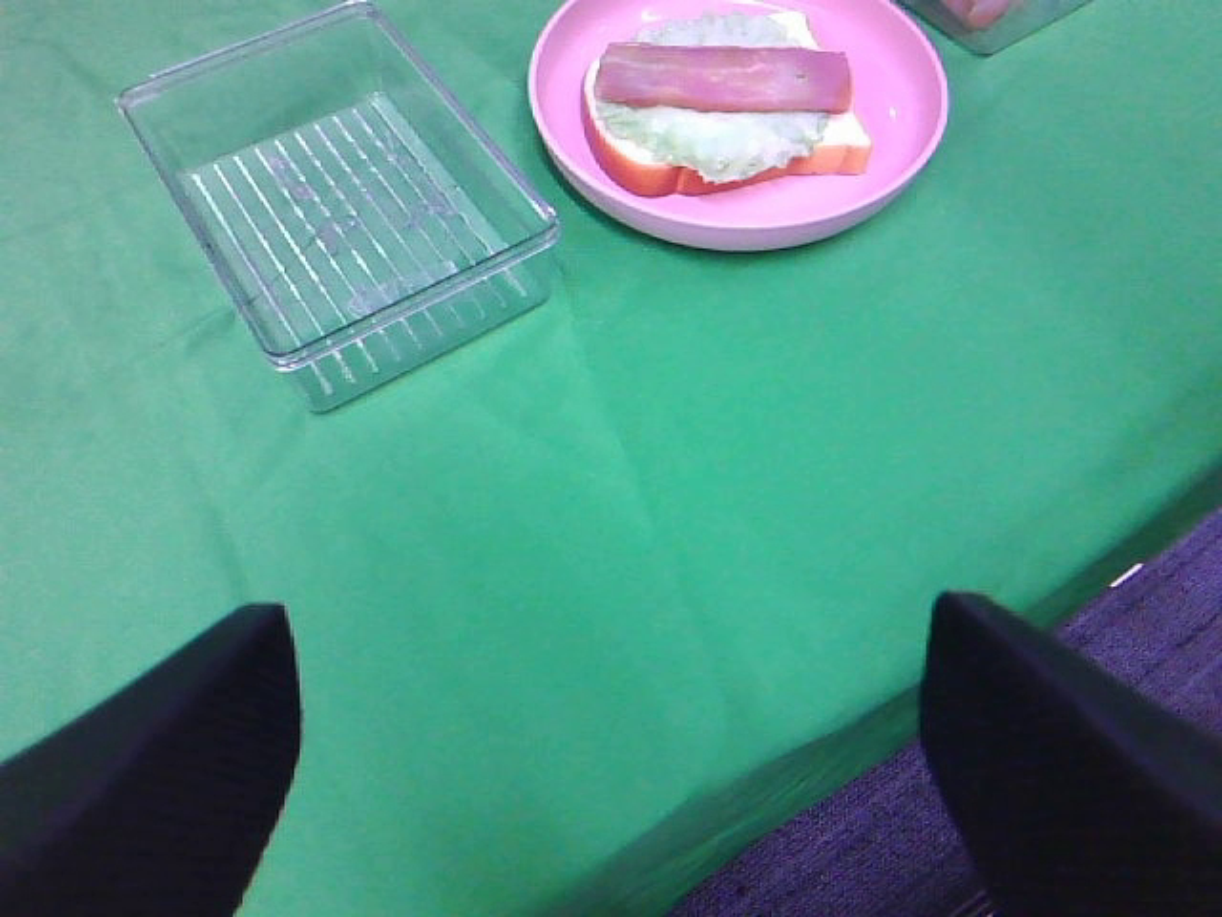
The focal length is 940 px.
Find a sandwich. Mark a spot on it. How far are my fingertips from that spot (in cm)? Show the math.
Where the fingertips would meet: at (607, 664), depth ≈ 12.1 cm
Sandwich: at (711, 104), depth ≈ 46.9 cm
Forward = object depth - fingertip depth = 46.9 - 12.1 = 34.8 cm
Right of the fingertips ≈ 5.1 cm
Down from the fingertips ≈ -18.6 cm
Distance = √(forward² + right² + down²) = √(34.8² + 5.1² + (-18.6)²) = 39.8 cm
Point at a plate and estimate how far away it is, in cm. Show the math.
Pixel: (902, 100)
Edges: (537, 125), (944, 125)
Apparent span = 944 - 537 = 407 px
Physical span ≈ 19.8 cm
Distance = focal length · physical span / apparent span = 940 · 19.8 / 407 = 45.7 cm
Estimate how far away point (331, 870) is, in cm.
31.6
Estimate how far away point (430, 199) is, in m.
0.47
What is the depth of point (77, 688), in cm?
34.8
